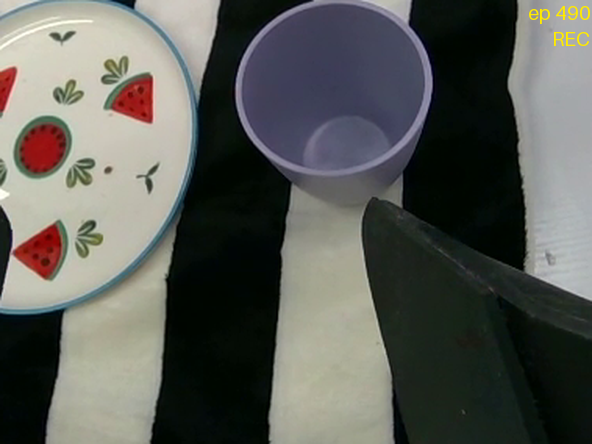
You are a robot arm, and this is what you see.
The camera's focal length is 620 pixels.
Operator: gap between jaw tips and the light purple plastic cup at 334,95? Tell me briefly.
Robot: I estimate 19.6 cm.
